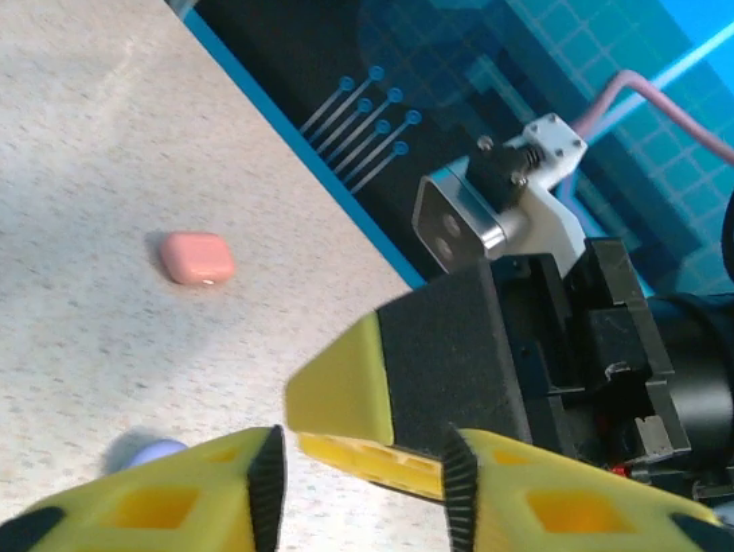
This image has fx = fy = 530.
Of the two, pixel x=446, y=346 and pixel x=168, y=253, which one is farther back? pixel x=168, y=253
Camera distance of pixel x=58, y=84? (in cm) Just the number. 42.9
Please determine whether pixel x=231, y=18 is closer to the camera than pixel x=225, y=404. no
